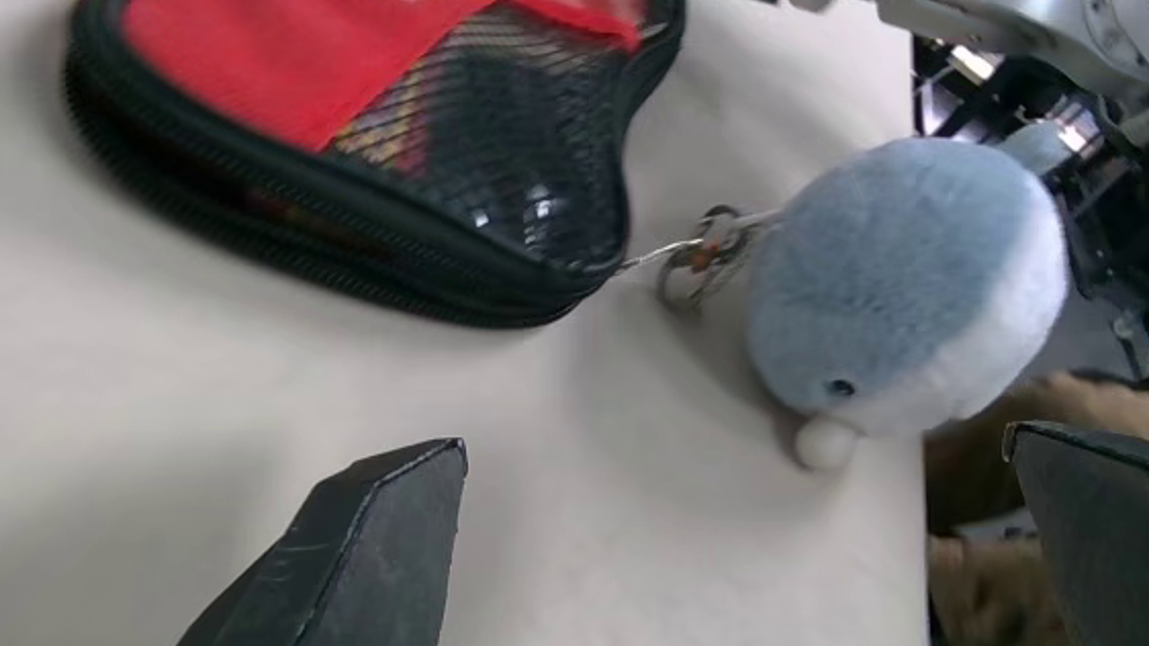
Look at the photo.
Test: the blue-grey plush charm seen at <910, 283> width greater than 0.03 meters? Yes.
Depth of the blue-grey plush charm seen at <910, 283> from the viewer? Estimated at 18.0 centimeters.
